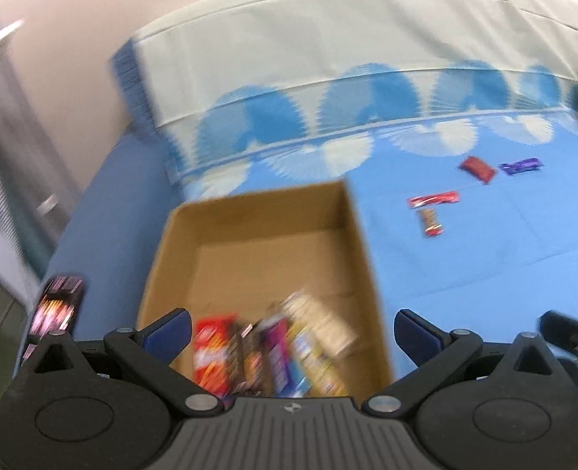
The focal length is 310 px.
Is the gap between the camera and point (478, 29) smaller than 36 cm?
No

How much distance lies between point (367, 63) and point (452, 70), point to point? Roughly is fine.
24 cm

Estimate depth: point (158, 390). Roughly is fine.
6 cm

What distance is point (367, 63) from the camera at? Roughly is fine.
63 cm

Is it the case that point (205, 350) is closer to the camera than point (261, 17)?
Yes

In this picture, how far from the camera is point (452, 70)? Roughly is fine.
63 cm

